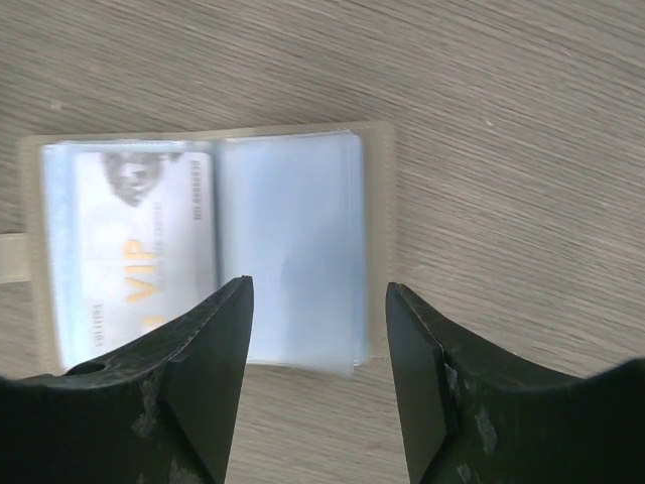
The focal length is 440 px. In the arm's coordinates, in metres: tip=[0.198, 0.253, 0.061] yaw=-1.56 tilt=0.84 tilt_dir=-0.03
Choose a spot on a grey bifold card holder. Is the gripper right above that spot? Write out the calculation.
Grey bifold card holder: at (168, 212)
Going straight down, the gripper lands at: (312, 278)
Gap right in the picture ~ -0.061 m
Gap up in the picture ~ 0.028 m
Picture right, in the arm's axes = (cos(yaw), sin(yaw)) = (cos(-1.56), sin(-1.56)) = (0.011, -1.000)
Picture up, in the arm's axes = (-sin(yaw), cos(yaw)) = (1.000, 0.011)
Move = gap right * picture right + gap up * picture up = -0.061 * (0.011, -1.000) + 0.028 * (1.000, 0.011) = (0.027, 0.061) m
New position = tip + move = (0.198, 0.253) + (0.027, 0.061) = (0.225, 0.314) m
Distance to move = sqrt(0.027**2 + 0.061**2) = 0.067 m
Lined up (within 0.02 m)? 0.067 >= 0.02, so no
